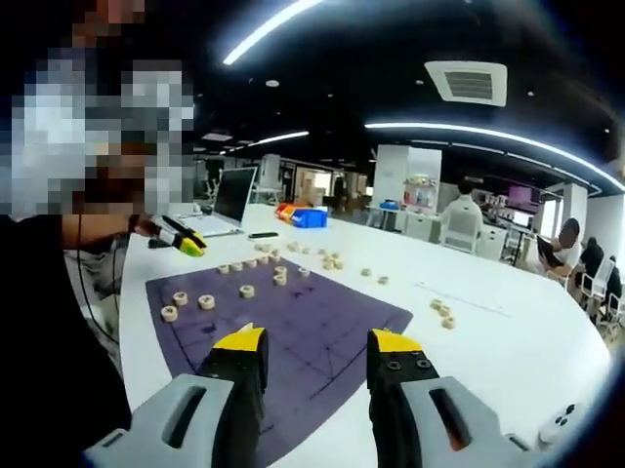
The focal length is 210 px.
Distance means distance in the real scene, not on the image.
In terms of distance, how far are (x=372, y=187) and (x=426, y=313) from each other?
517.7 centimetres

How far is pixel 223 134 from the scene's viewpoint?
15.655 ft

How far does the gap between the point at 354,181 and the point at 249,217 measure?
15.230 feet

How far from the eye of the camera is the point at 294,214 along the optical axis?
1.035m

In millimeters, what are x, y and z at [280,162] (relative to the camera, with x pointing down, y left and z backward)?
(-1994, 1020, -5297)

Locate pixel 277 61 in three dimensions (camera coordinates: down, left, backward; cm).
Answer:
(-228.5, 53.1, -194.4)

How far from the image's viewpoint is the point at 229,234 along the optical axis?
2.398 feet

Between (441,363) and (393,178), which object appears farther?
(393,178)

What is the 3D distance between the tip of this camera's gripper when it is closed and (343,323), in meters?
0.197

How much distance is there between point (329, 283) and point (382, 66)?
261.9 centimetres

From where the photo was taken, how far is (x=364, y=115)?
3452 millimetres

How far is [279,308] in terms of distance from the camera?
32.5 cm

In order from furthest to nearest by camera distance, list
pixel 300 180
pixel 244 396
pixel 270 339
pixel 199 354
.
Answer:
pixel 300 180 > pixel 270 339 > pixel 199 354 > pixel 244 396

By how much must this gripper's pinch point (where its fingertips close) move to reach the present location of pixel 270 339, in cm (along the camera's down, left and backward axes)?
(8.6, 7.5, -11.9)

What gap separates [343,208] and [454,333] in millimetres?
5107

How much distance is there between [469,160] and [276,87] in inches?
194.61

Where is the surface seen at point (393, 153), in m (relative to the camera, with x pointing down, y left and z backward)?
(-2.093, -1.908, -4.715)

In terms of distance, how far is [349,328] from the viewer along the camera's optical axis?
291 millimetres

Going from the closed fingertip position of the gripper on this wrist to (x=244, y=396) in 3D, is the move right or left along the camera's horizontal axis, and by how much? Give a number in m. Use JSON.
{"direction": "left", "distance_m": 0.038}

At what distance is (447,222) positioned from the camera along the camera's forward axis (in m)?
2.303

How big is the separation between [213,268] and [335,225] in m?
0.792

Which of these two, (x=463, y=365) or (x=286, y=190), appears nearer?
(x=463, y=365)

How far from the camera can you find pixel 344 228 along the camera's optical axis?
106.4 cm

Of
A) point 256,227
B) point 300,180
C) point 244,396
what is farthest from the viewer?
point 300,180

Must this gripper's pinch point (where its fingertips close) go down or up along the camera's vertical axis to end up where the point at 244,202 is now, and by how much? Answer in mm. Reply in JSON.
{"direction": "up", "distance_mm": 184}

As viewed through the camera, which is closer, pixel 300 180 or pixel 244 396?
pixel 244 396

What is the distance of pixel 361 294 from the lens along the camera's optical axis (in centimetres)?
39.9
